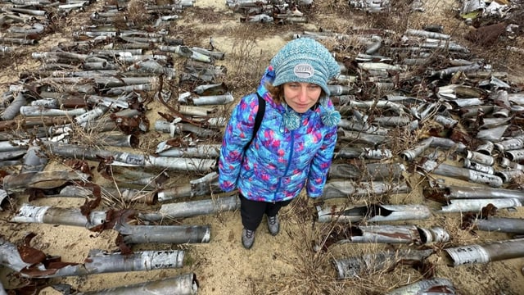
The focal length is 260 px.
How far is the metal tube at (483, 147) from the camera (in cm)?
428.1
